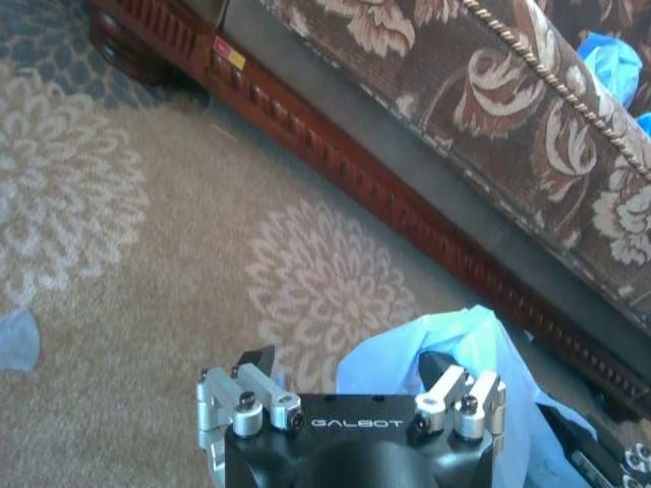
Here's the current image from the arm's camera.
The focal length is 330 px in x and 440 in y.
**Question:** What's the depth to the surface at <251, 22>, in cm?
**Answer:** ~56.9 cm.

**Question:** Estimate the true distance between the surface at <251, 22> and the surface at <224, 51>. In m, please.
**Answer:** ~0.061 m.

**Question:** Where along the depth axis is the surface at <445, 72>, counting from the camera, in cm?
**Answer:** ~51.2 cm.

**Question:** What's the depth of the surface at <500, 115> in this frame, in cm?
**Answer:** ~54.1 cm.

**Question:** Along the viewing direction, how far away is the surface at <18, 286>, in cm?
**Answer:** ~37.2 cm.

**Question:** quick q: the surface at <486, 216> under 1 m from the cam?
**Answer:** Yes.

